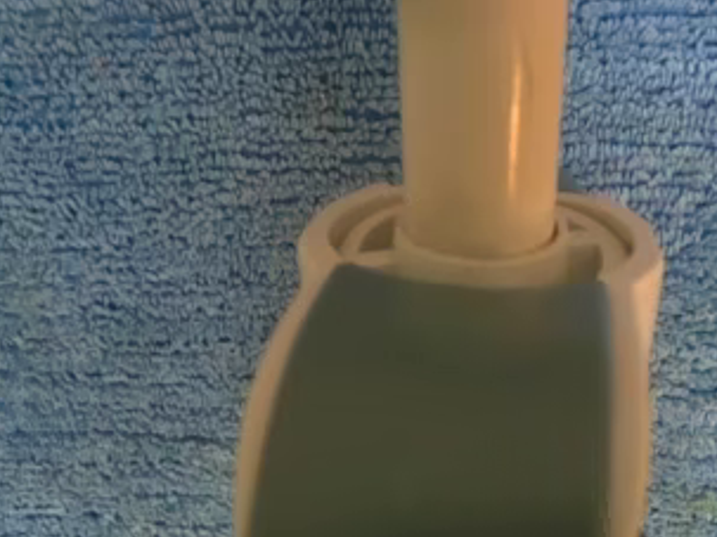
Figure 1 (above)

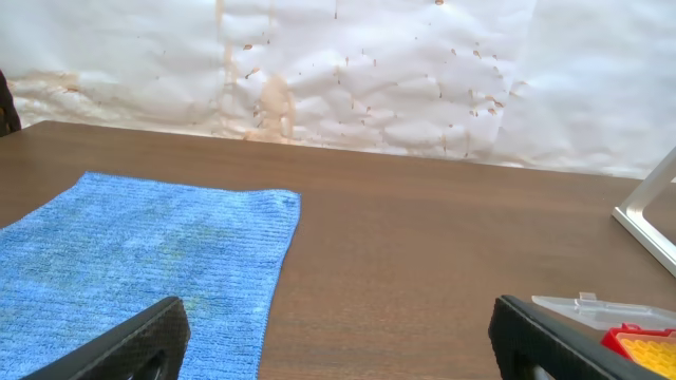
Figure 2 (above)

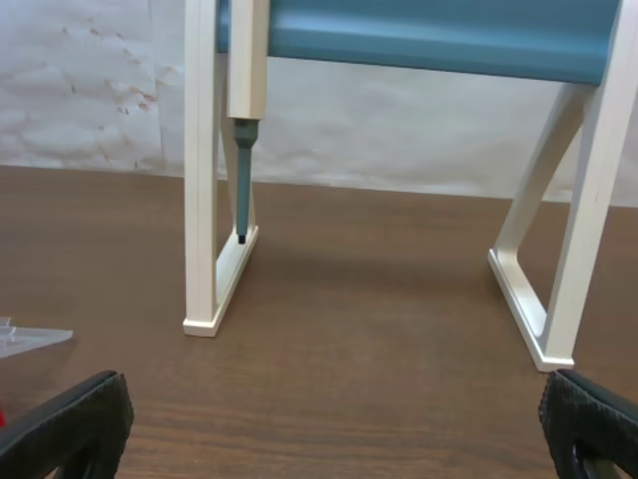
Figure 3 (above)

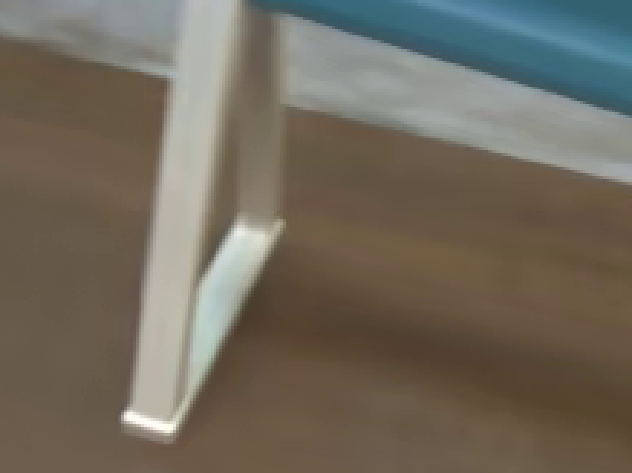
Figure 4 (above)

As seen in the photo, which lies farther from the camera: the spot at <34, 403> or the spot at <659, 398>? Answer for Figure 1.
The spot at <34, 403>.

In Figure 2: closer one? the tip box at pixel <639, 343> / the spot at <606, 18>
The tip box at pixel <639, 343>.

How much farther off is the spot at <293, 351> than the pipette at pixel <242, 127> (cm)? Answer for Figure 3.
About 5.5 centimeters.

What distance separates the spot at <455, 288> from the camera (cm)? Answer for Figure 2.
About 34.7 centimeters.

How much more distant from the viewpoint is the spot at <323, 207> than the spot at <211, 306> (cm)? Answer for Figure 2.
About 15.5 centimeters.

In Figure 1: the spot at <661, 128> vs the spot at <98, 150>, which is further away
The spot at <98, 150>.

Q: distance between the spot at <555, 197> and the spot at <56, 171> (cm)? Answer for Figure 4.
About 33.0 centimeters.

